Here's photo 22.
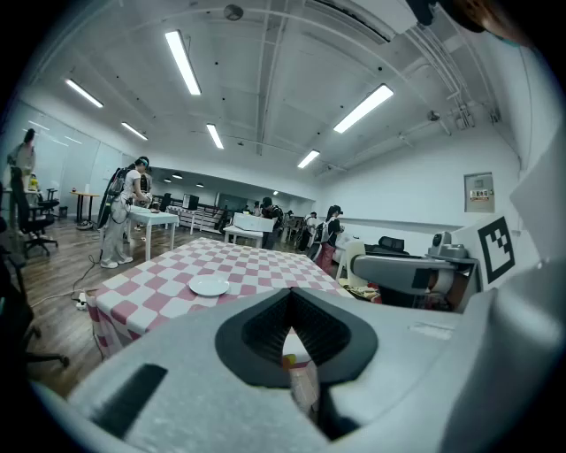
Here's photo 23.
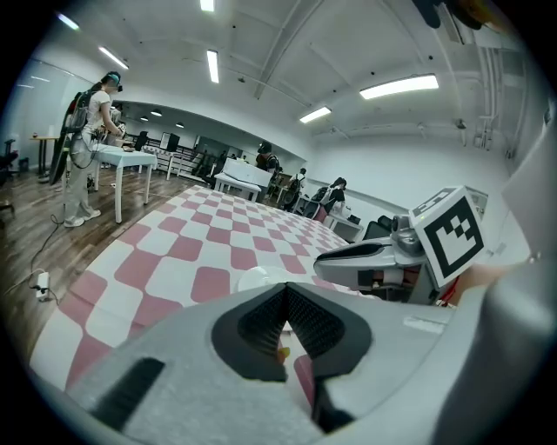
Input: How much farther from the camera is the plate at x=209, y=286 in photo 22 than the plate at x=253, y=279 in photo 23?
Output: 0.20 m
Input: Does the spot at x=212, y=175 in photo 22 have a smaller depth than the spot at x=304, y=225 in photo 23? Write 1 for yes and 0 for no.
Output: 0
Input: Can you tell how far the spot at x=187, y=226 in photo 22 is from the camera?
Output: 4.53 m
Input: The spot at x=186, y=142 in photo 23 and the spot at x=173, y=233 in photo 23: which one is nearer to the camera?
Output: the spot at x=173, y=233 in photo 23
